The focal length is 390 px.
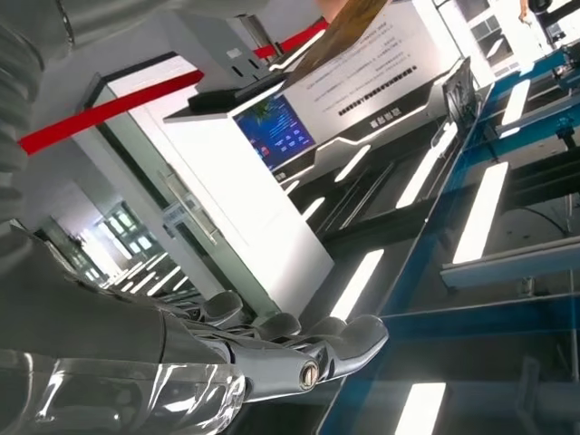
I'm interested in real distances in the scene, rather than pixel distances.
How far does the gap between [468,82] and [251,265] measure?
3.686 meters

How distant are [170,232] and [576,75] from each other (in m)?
3.888

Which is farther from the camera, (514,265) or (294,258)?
(294,258)

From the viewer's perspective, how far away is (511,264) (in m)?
2.211

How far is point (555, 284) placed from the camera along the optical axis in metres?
2.156

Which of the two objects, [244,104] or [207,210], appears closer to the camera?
[244,104]

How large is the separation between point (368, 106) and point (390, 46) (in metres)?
0.900

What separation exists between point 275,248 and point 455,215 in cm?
161.5

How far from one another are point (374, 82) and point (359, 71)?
0.303m

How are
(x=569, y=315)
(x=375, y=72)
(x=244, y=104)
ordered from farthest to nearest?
(x=375, y=72)
(x=569, y=315)
(x=244, y=104)

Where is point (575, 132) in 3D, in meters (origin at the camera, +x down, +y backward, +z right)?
(-0.729, -3.353, 2.457)

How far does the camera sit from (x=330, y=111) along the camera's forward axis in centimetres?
642.5

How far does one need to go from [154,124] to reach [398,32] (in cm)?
409.5

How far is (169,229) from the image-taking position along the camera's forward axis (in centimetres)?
373.1

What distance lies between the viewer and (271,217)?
367.7 centimetres

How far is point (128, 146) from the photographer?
11.225 feet

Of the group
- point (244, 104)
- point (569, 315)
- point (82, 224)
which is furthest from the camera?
point (82, 224)

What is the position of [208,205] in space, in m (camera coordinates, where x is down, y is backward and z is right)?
(-0.103, -3.321, -0.688)

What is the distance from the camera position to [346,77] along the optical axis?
6144mm

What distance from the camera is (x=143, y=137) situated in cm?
319.0

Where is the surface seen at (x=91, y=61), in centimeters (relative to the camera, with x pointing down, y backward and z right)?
(-112.7, -280.3, -143.3)

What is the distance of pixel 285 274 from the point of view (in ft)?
11.796

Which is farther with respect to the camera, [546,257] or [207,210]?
[207,210]
